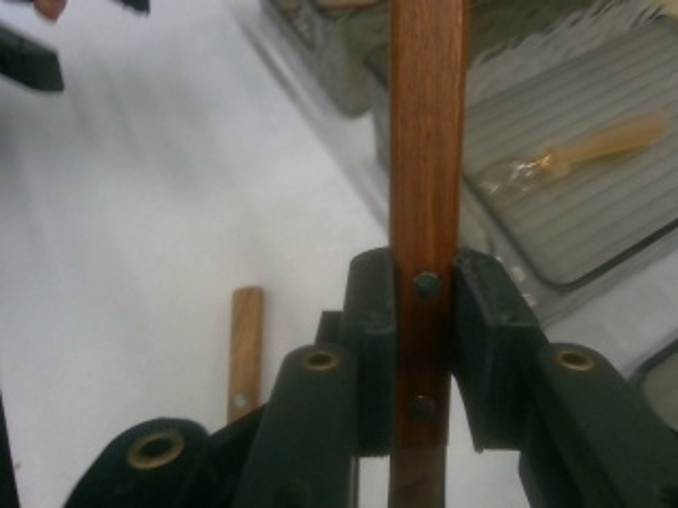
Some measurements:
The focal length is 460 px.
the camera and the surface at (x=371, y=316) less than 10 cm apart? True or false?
true
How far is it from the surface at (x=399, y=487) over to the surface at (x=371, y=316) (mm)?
44
